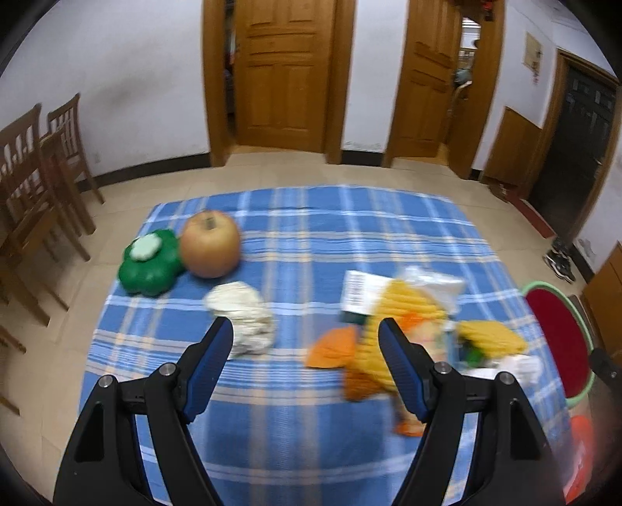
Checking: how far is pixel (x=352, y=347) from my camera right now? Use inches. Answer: around 7.2 in
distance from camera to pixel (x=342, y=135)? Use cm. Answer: around 158.8 cm
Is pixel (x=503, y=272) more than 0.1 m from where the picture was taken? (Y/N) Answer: Y
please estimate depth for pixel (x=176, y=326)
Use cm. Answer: around 19.8 cm
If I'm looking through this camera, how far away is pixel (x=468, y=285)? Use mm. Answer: around 253 mm
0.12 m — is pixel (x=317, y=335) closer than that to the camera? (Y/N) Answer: N
